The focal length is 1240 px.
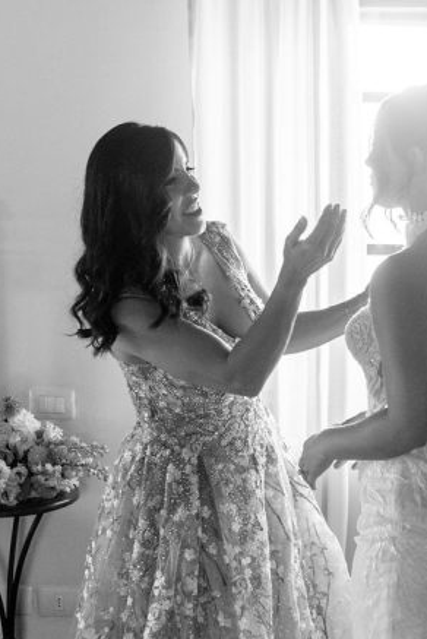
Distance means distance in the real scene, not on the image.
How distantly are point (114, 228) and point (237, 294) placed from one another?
393 millimetres

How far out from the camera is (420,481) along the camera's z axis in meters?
2.27

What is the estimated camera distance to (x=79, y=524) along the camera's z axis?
3947 mm

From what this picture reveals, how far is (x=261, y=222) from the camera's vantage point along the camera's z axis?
11.6 ft

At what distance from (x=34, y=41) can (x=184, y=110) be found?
504 mm

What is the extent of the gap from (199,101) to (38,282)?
0.80 m

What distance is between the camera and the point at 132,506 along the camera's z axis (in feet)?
9.29

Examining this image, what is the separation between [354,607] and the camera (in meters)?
2.36

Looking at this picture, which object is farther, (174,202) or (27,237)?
(27,237)

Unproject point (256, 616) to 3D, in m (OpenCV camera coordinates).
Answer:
(0.09, 0.65, 2.70)

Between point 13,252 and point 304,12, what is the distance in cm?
116

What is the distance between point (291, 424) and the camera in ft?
11.7

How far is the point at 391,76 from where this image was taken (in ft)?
12.7

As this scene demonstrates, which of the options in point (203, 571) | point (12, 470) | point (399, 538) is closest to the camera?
point (399, 538)

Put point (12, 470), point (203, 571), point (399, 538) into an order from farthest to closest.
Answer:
point (12, 470) → point (203, 571) → point (399, 538)

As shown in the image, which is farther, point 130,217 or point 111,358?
point 111,358

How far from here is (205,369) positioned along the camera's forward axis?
260cm

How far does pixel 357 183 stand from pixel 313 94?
28cm

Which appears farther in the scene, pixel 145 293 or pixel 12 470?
pixel 12 470

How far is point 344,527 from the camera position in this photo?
3.57 meters

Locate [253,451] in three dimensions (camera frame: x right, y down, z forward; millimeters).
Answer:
(92, 302, 2842)

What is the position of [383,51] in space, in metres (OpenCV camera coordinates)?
(0.53, -0.83, 3.89)

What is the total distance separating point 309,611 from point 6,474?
3.37 feet
